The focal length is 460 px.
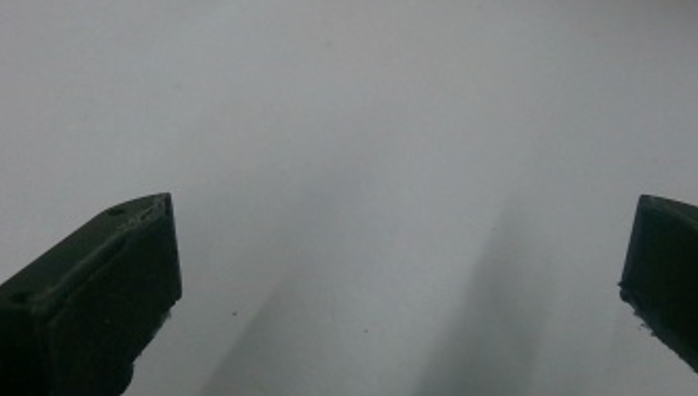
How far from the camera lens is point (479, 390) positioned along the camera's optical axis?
120 mm

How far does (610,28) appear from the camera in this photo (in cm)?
19.9

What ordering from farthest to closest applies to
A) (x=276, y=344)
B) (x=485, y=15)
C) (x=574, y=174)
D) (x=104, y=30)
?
(x=485, y=15)
(x=104, y=30)
(x=574, y=174)
(x=276, y=344)

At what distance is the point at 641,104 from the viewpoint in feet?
0.581

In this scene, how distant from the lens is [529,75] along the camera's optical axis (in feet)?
0.594

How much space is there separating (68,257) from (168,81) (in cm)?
11.5

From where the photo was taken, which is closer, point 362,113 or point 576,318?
point 576,318

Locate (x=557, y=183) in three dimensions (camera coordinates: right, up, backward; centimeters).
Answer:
(7.1, 0.5, -15.5)

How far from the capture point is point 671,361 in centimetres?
12.7

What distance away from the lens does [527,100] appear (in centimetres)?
17.4

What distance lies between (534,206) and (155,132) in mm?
128

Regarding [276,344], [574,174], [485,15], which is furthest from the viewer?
[485,15]

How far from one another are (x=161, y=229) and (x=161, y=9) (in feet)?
0.447

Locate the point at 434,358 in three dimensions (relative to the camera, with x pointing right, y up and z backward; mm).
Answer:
(23, -43, -124)

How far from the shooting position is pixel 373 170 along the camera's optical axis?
15.3 centimetres

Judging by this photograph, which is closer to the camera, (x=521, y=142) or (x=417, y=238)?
(x=417, y=238)

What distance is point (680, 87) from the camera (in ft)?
0.601

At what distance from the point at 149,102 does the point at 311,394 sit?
0.366 ft

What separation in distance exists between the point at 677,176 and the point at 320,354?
0.140 metres

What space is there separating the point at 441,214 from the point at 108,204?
10.2 cm

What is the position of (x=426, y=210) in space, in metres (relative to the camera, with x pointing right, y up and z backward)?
(0.025, -0.004, -0.147)

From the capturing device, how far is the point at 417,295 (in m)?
0.132

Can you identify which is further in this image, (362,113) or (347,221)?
(362,113)
